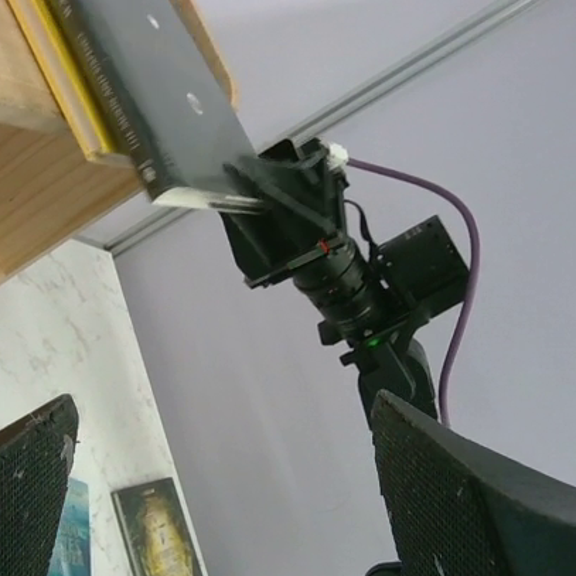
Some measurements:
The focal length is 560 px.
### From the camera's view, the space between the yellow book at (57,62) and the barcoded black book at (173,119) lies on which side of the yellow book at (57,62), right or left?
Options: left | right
right

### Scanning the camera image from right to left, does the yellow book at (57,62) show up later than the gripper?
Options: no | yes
yes

